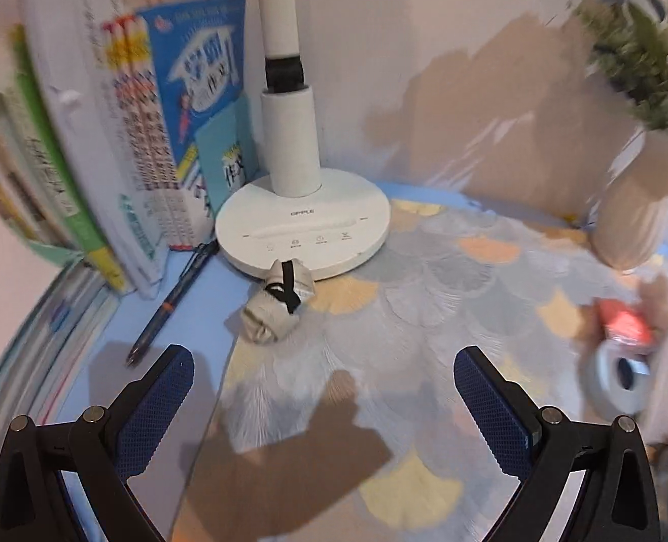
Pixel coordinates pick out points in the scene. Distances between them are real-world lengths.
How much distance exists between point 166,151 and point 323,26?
18.1cm

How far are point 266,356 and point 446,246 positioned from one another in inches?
6.69

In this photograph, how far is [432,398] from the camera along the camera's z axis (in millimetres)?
170

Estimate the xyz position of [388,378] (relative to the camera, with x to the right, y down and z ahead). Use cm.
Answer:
(3.3, 6.5, 17.9)

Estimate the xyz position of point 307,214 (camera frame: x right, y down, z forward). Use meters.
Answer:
(-0.023, -0.049, 0.265)

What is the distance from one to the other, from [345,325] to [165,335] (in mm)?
131

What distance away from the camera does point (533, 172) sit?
28.5 cm

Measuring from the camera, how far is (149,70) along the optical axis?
140 mm

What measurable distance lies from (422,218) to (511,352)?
0.490ft

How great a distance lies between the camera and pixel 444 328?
0.20 meters

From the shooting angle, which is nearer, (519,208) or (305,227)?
(305,227)

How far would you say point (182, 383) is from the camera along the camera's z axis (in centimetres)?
9.4

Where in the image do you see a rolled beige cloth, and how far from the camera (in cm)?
(275, 308), 18.5 cm

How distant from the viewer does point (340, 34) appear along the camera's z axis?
0.22 metres

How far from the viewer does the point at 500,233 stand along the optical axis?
26.6cm

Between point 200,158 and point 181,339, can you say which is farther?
point 200,158

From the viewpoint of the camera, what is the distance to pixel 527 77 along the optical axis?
214 millimetres

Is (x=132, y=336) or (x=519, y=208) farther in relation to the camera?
(x=519, y=208)
